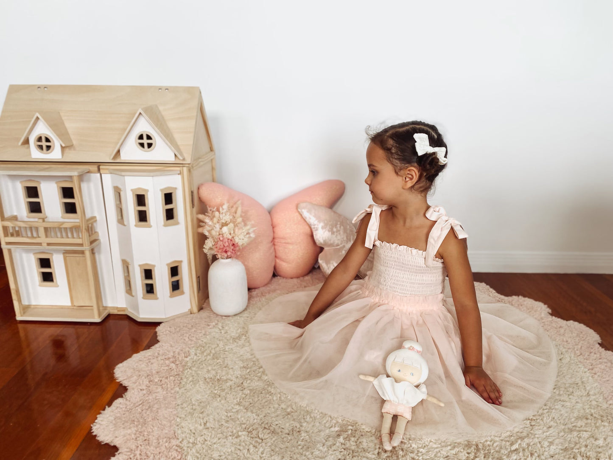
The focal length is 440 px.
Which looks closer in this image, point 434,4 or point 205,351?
point 205,351

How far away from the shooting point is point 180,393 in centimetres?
123

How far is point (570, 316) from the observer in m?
1.74

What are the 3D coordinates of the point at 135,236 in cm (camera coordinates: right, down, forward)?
(-60, 2, 154)

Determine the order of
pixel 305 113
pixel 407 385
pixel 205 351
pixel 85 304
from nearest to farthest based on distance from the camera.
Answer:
pixel 407 385
pixel 205 351
pixel 85 304
pixel 305 113

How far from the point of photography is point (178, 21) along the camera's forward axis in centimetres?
187

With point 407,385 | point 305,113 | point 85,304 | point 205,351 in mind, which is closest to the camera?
point 407,385

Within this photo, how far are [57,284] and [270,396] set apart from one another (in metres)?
0.97

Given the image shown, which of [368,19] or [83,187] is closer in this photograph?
[83,187]

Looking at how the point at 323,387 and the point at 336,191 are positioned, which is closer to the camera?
the point at 323,387

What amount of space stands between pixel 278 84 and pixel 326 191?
51 cm

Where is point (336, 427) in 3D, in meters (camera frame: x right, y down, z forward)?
(0.07, 0.49, 1.09)

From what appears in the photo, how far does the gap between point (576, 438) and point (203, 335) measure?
1109 mm

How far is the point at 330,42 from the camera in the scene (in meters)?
1.90

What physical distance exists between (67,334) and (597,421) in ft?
5.38

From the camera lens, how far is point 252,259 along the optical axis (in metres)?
1.84

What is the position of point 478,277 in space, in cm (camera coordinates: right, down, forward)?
(81, 23, 210)

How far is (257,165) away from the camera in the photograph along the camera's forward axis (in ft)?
6.75

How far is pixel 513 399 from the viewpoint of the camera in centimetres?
118

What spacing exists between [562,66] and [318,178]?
1.17 m

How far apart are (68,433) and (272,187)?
129cm

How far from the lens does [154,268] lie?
1575 mm

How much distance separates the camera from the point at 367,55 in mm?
1920
